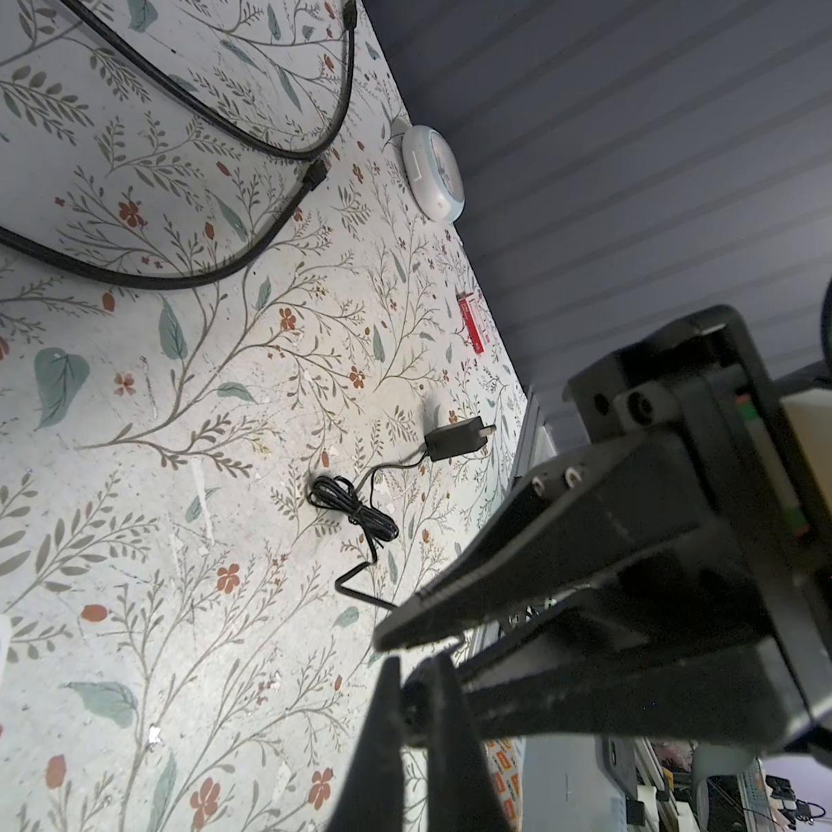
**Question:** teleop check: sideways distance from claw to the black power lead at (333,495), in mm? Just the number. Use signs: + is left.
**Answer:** +51

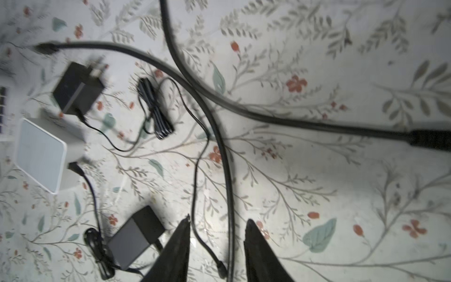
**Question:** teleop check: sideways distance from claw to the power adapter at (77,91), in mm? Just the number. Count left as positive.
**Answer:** +157

